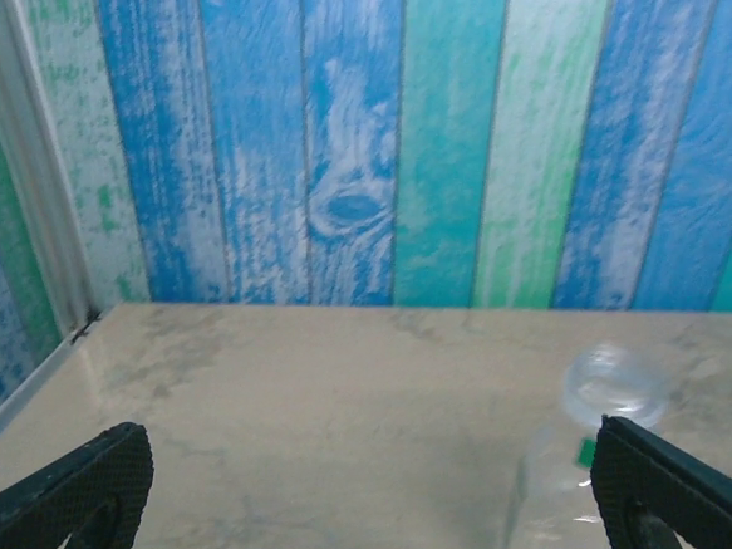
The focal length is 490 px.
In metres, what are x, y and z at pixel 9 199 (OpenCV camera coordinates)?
(-0.349, -0.074, 0.476)

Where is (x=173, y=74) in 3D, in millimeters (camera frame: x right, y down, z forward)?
(-187, -195, 476)

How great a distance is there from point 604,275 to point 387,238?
25.7 cm

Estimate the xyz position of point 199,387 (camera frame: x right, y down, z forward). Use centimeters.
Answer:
(-14.9, 10.1, 43.6)

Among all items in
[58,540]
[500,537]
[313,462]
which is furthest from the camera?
[313,462]

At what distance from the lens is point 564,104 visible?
48.6 centimetres

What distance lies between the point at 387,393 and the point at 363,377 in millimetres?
30

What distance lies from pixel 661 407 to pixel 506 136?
1.154ft

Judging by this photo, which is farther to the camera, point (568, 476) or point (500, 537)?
point (500, 537)

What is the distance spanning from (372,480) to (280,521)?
6.9 cm

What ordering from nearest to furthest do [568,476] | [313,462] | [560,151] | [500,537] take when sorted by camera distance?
1. [568,476]
2. [500,537]
3. [313,462]
4. [560,151]

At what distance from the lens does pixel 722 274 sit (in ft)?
1.840

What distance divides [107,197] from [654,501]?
57.1cm

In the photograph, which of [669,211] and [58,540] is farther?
[669,211]

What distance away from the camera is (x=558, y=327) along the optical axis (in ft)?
1.738

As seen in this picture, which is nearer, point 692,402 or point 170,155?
point 692,402

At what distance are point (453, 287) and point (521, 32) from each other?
0.892 feet

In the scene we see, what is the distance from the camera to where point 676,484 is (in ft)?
0.228

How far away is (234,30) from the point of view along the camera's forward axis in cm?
46.0

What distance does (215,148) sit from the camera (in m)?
0.508

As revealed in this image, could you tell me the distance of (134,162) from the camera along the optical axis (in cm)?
51.3

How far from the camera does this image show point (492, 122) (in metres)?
0.494

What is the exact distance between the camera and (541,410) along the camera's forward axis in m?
0.416
